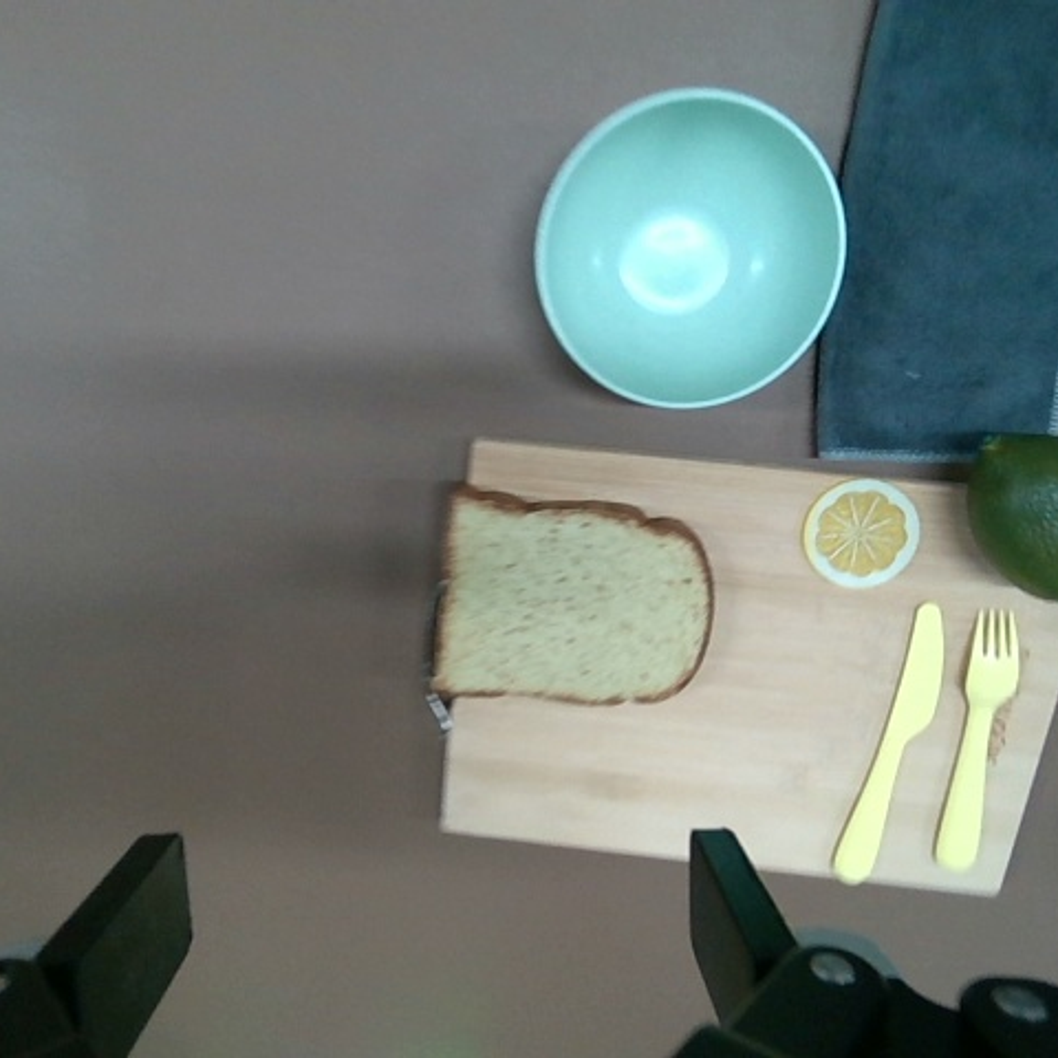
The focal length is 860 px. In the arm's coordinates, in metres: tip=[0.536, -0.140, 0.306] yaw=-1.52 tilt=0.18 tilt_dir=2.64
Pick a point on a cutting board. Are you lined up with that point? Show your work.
Cutting board: pixel (763, 750)
Going straight down, the gripper lands at: (522, 496)
Gap right in the image ≈ 0.134 m
Gap up in the image ≈ -0.147 m
Image right, in the arm's axes = (cos(yaw), sin(yaw)) = (cos(-1.52), sin(-1.52)) = (0.051, -0.999)
Image up, in the arm's axes = (-sin(yaw), cos(yaw)) = (0.999, 0.051)
Move = gap right * image right + gap up * image up = 0.134 * (0.051, -0.999) + (-0.147) * (0.999, 0.051) = (-0.140, -0.141) m
Goal = tip + move = (0.536, -0.140) + (-0.140, -0.141) = (0.396, -0.281) m
Length of the move = sqrt((-0.140)^2 + (-0.141)^2) = 0.199 m
Lined up (within 0.02 m)? 0.199 >= 0.02, so no
